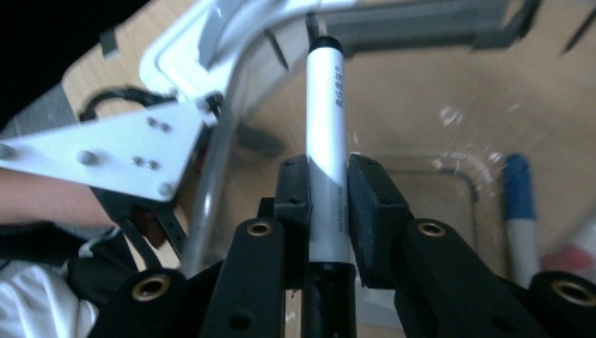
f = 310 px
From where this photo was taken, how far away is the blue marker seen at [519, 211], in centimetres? 19.3
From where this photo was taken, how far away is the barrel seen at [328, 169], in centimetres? 10.2
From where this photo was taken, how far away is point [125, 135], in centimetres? 15.1
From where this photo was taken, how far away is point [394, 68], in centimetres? 27.1
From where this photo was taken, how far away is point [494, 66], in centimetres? 24.6
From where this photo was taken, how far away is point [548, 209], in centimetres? 20.1
